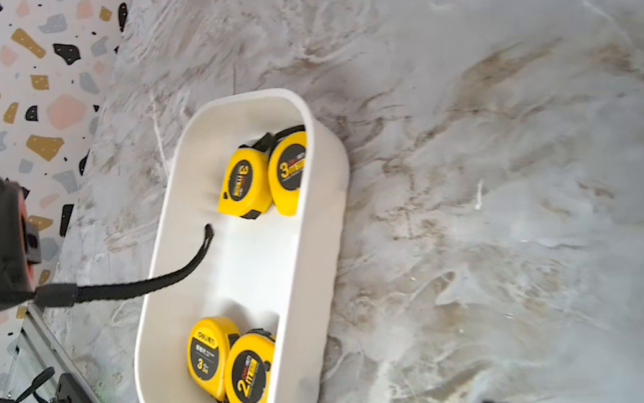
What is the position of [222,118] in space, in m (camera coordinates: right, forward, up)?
(-0.089, 0.361, 0.068)

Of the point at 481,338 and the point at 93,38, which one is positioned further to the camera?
the point at 93,38

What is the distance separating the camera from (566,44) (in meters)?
0.25

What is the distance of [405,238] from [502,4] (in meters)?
0.15

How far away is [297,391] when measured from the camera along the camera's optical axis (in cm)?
27.5

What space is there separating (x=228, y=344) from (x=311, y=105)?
199 millimetres

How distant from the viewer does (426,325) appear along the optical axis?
0.890 feet

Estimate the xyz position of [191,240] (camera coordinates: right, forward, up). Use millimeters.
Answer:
(-122, 380, -33)

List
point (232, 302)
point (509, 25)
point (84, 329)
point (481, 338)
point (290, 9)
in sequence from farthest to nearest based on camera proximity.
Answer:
1. point (84, 329)
2. point (290, 9)
3. point (232, 302)
4. point (509, 25)
5. point (481, 338)

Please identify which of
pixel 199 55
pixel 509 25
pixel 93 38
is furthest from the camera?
pixel 93 38

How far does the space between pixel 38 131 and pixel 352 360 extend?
0.64 meters

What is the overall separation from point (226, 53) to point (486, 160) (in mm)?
313

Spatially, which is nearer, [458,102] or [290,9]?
[458,102]

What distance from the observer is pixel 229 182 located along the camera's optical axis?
37.1 centimetres

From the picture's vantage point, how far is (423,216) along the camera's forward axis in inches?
11.26

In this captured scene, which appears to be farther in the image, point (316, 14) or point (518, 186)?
point (316, 14)

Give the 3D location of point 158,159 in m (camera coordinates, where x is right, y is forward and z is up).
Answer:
(-0.207, 0.509, 0.050)

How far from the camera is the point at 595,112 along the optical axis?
240mm

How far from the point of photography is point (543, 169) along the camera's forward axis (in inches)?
9.82

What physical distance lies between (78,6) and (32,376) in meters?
0.56

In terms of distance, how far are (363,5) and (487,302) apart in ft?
0.77

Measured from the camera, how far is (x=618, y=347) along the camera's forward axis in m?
0.22

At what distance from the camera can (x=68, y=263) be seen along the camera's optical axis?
61.4 cm
